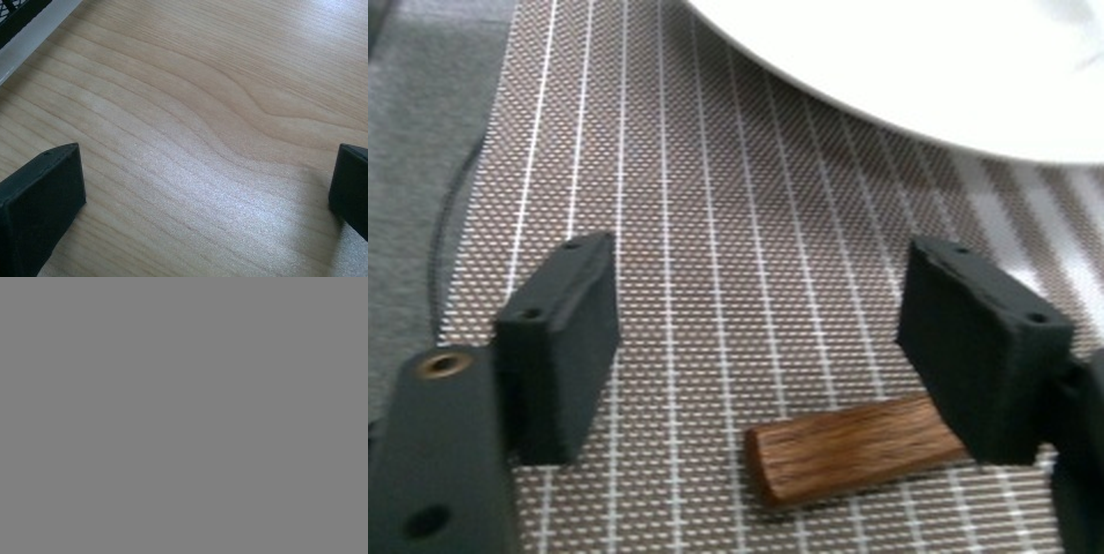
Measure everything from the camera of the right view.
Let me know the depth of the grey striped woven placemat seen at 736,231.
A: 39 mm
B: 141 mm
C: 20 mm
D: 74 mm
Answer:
B
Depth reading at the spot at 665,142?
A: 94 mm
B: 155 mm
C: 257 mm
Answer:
B
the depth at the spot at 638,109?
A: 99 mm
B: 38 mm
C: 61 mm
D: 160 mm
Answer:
D
